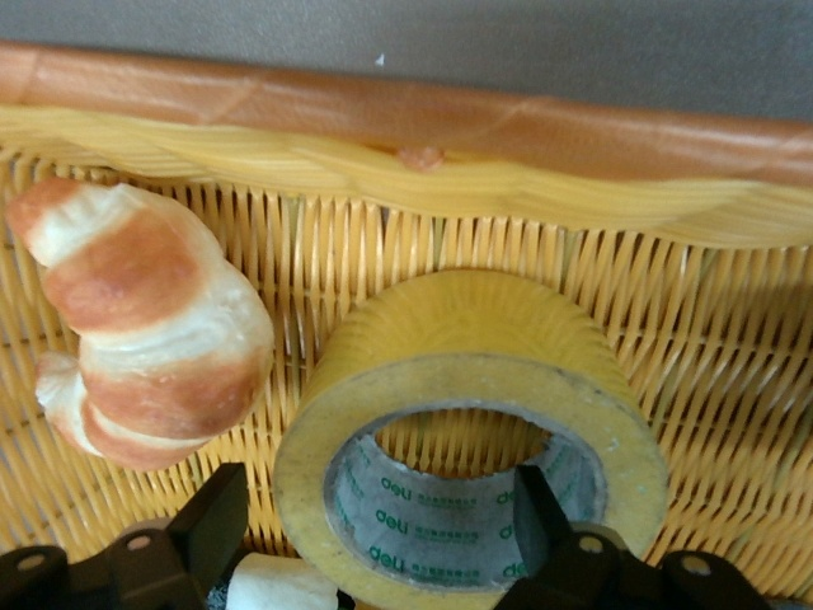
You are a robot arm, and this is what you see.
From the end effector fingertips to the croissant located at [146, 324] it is 9 centimeters.
